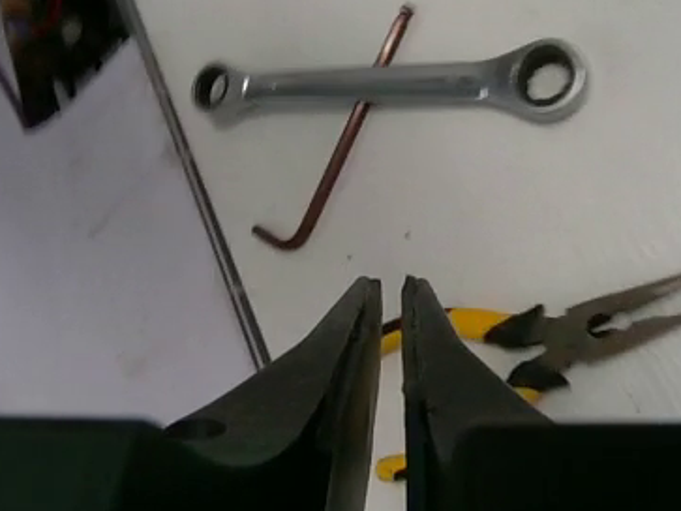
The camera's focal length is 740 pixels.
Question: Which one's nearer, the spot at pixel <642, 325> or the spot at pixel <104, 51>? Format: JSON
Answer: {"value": "spot at pixel <642, 325>"}

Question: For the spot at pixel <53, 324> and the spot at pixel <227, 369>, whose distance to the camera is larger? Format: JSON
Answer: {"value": "spot at pixel <53, 324>"}

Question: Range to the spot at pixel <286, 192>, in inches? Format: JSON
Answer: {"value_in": 15.9}

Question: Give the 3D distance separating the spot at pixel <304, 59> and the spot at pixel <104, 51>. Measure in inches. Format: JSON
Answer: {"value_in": 6.9}

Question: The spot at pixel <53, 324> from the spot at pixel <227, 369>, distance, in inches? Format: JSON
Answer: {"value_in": 6.3}

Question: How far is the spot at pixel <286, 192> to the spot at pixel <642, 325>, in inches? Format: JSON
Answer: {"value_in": 7.9}

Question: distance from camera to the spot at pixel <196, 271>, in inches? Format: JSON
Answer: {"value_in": 17.0}

